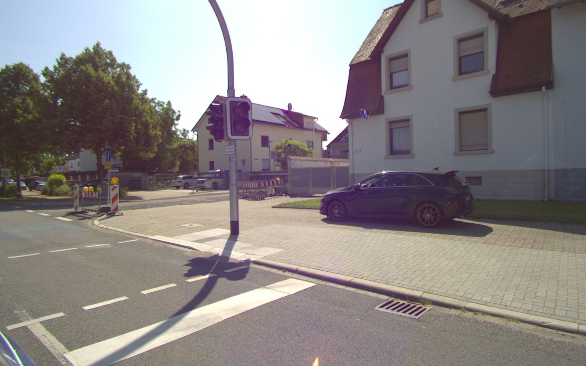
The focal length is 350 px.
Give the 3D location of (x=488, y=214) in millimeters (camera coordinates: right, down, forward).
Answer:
(5534, 851, 9925)

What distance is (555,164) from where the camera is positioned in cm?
1253

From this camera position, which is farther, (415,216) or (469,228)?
(415,216)

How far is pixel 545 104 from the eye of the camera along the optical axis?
12.7 m

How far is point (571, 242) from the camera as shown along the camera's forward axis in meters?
6.76

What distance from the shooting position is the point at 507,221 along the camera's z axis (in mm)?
9344

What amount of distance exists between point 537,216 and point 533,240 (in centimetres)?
277

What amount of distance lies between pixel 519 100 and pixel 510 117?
2.12ft

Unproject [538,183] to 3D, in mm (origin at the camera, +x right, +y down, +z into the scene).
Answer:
(9007, 6, 12875)

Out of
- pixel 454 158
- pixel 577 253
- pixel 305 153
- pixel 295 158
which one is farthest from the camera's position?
pixel 305 153

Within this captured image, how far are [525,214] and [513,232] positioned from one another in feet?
7.76

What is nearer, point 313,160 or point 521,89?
point 521,89

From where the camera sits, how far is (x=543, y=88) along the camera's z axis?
40.3ft

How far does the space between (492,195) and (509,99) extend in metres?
3.66

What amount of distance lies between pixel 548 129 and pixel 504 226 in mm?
6538

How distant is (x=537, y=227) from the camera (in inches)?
325

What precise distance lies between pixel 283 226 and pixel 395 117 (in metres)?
9.63

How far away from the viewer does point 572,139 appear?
12.2 metres

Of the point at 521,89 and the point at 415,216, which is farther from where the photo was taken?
the point at 521,89

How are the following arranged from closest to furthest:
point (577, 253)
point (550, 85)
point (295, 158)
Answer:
point (577, 253) < point (550, 85) < point (295, 158)

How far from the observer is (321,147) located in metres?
53.1

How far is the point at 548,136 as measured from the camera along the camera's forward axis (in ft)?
41.4

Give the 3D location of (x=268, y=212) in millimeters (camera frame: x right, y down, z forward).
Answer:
(-932, 1102, 13582)
